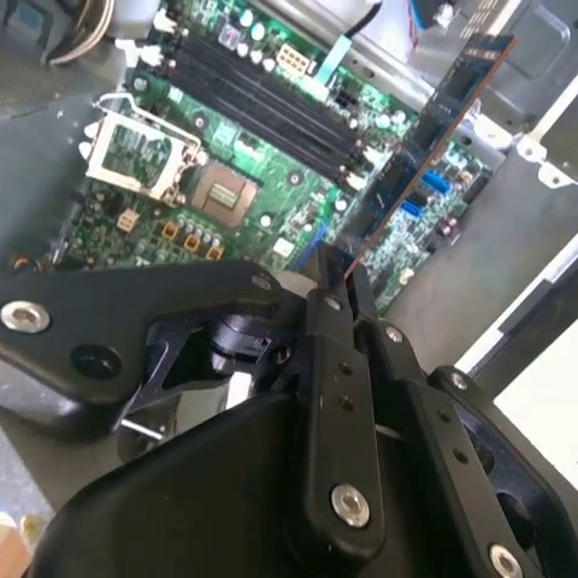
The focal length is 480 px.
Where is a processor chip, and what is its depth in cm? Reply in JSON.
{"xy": [224, 193], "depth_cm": 34.7}
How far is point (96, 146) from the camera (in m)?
0.308
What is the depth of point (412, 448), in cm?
8.4
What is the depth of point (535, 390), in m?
0.461
